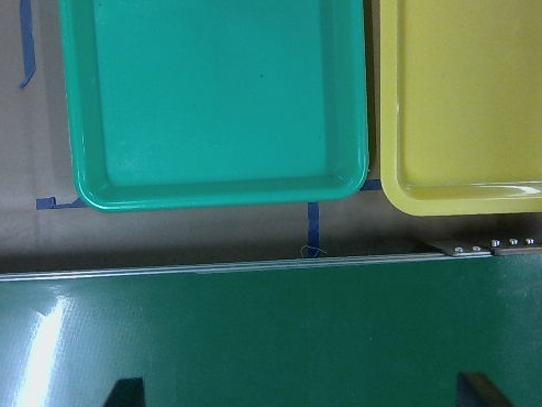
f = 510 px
1. Give the 3D distance separating the surface at (538, 351) and the surface at (529, 405). Use millimeters. A rough figure will do.
46 millimeters
2. Give the 3D distance separating the surface at (169, 238) and the surface at (318, 144). Use millimeters. A rough figure will do.
159 millimeters
3. Give the 3D distance separating the surface at (385, 343) and the surface at (175, 289). Use millimeters. A rough figure will do.
173 millimeters
4. How far back from the lens is the surface at (169, 238) (millimeters)? A rough figure will do.
464 millimeters
5. Need depth of the surface at (529, 405) from the camera. Use millimeters. A rough figure will do.
424 millimeters
6. Which object lies further away from the lens, the surface at (175, 289) or the surface at (318, 144)?
The surface at (318, 144)
